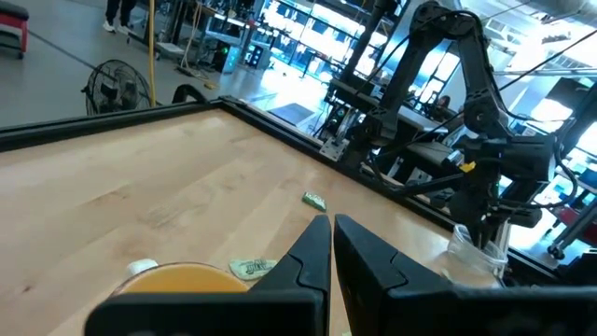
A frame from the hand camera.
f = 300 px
The orange-yellow cup @ (x=179, y=276) lies roughly 108 mm from the fingertips.
